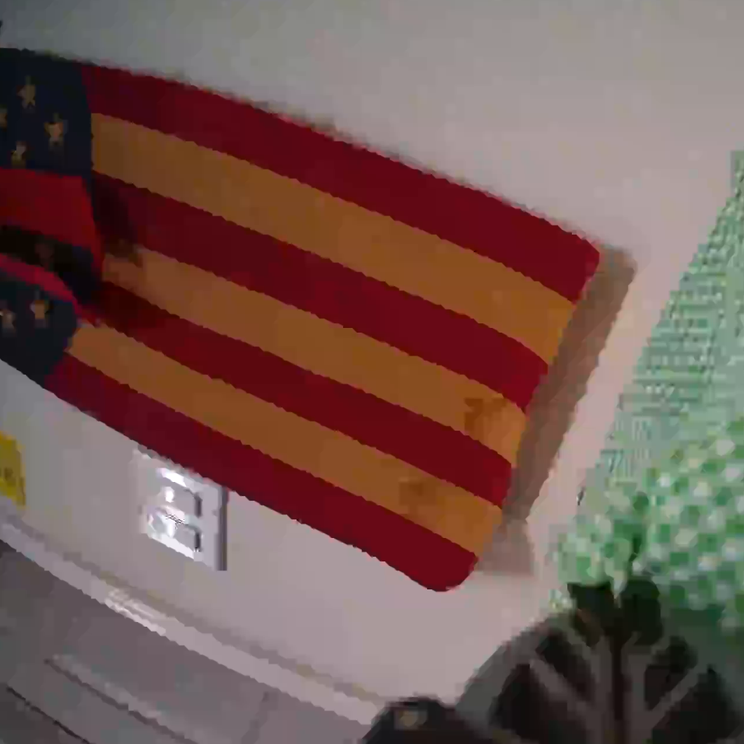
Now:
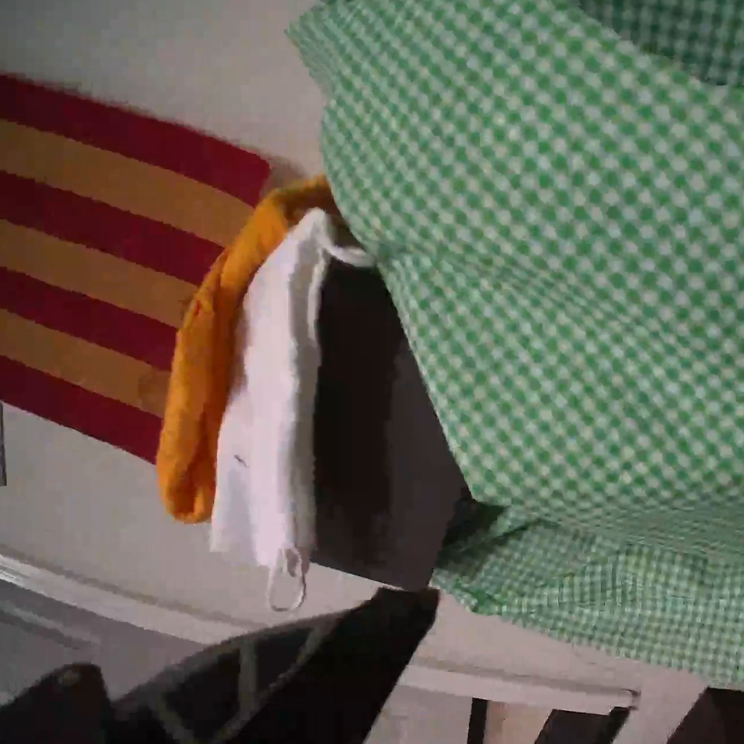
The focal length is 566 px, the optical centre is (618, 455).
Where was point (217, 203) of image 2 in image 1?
[527, 293]
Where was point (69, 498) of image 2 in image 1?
[298, 591]
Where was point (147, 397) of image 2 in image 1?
[416, 507]
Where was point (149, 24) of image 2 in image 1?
[441, 50]
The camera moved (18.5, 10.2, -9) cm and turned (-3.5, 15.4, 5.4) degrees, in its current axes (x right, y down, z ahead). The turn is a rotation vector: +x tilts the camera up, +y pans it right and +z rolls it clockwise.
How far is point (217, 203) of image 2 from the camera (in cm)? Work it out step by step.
Match in image 1: (527, 293)
Lens distortion: too large to triangulate
Depth ~ 47.8 cm
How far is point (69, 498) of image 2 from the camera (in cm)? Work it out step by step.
Match in image 1: (298, 591)
Lens distortion: too large to triangulate
Depth ~ 57.2 cm
